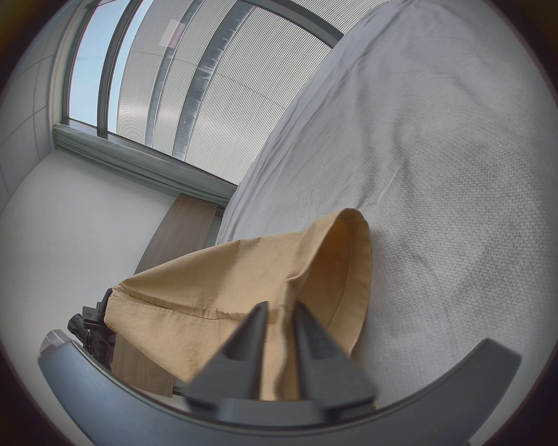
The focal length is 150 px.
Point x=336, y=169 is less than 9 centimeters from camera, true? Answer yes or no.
No

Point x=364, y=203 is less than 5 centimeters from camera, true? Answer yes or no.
No

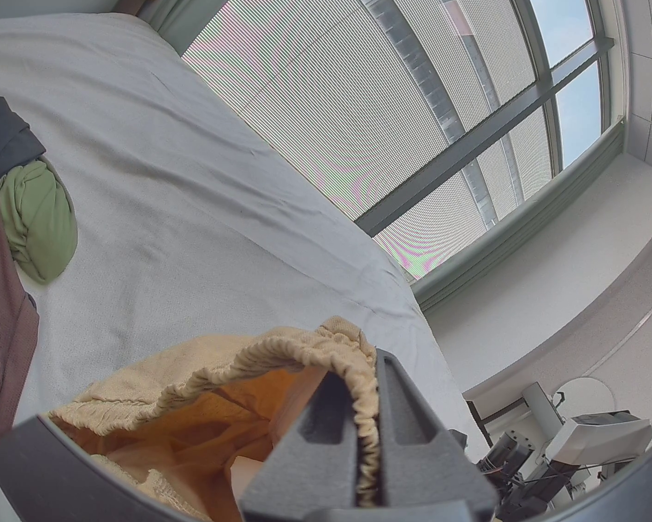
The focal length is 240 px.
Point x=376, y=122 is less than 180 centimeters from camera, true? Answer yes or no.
Yes

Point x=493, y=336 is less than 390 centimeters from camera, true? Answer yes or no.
Yes

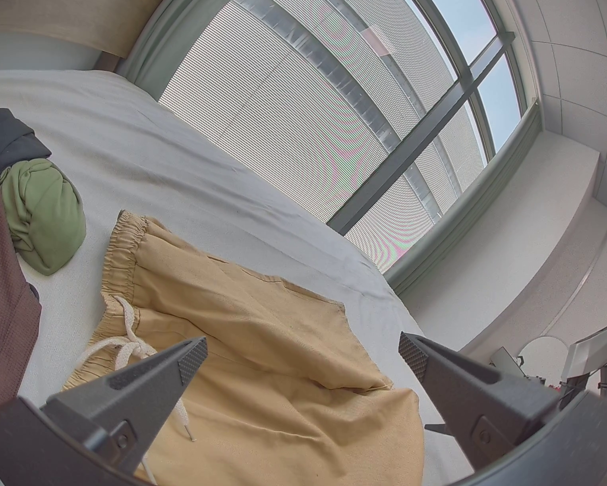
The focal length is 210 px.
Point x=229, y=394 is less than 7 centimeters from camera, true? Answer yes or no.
No

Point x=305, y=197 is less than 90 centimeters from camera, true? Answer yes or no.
No

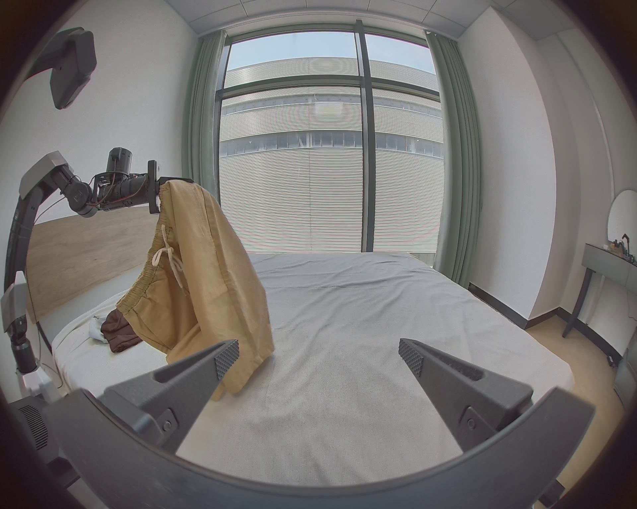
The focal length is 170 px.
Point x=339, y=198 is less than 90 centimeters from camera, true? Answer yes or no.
No

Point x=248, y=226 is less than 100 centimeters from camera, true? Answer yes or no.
No

